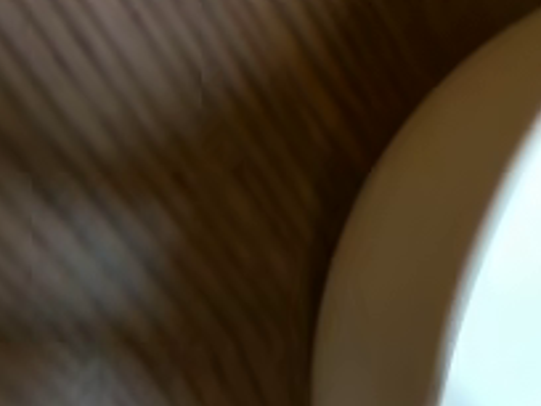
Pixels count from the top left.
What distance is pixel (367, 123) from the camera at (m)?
0.172
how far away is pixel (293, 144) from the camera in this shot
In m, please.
0.166
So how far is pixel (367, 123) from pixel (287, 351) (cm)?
4.8
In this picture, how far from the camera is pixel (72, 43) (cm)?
14.8
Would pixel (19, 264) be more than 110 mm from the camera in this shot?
Yep.
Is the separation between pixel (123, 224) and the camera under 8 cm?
Nope.
